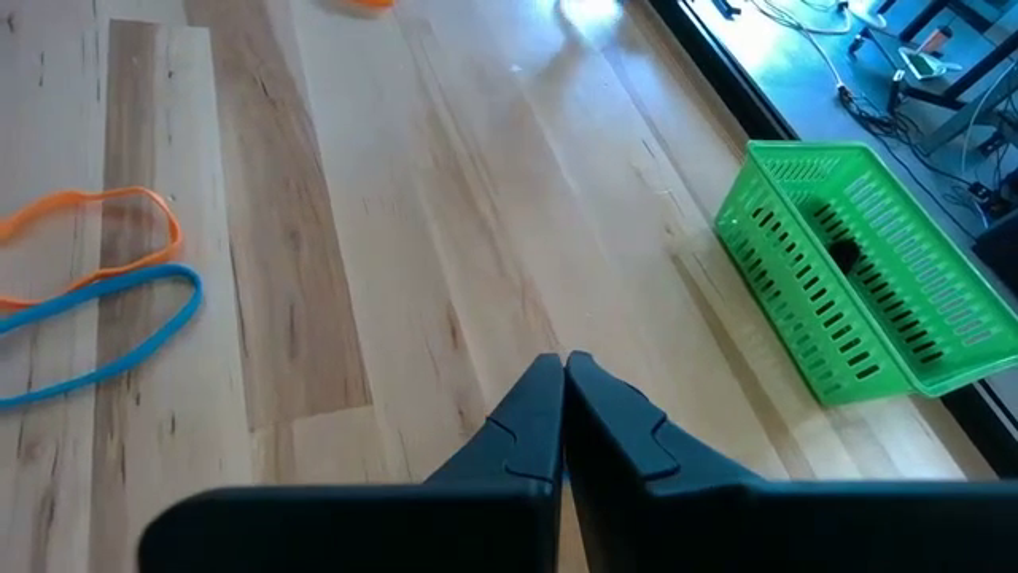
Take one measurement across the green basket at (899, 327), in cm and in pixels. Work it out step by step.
Real size ≈ 15.3 cm
Edge pixels: (783, 142), (939, 395)
Size in pixels = √((939 - 783)² + (395 - 142)²) = 297 px
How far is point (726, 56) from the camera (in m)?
0.423
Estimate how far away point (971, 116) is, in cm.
247.3
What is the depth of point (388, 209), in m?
0.252
